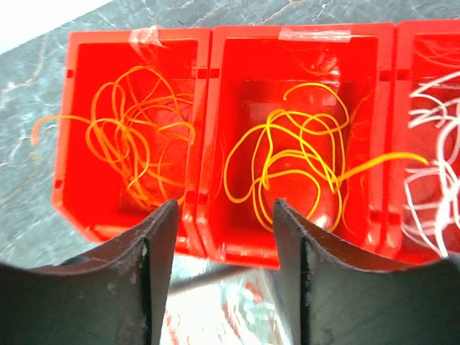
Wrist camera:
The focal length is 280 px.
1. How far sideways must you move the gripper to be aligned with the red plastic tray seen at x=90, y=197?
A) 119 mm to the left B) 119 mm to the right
A
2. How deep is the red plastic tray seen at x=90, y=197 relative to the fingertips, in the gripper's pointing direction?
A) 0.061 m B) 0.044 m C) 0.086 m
A
